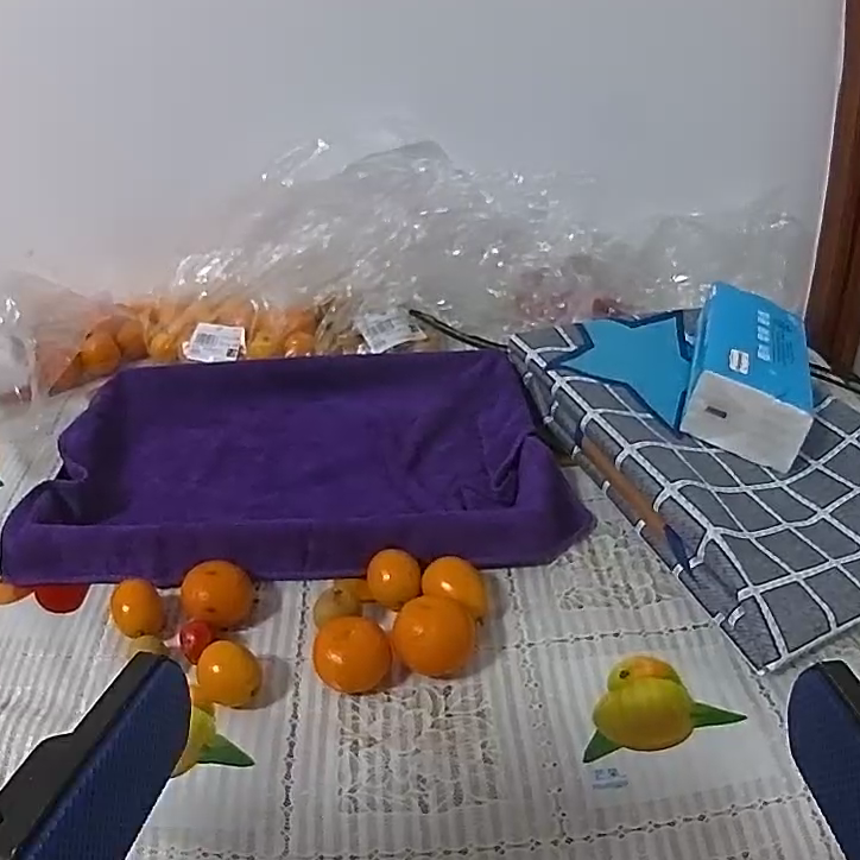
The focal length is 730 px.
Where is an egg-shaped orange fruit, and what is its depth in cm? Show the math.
Position in the image: (431, 631)
Opposite edges: (394, 620), (472, 651)
Span in the image = √((472 − 394)² + (651 − 620)²) = 84 px
Real span ≈ 4.2 cm
Distance from the camera = focal length × real span / span in the image = 730 × 4.2 / 84 = 36.5 cm
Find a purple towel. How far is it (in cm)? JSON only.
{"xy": [286, 469], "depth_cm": 50.4}
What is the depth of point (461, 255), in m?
0.67
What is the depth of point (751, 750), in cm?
32.3
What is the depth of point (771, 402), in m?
0.47
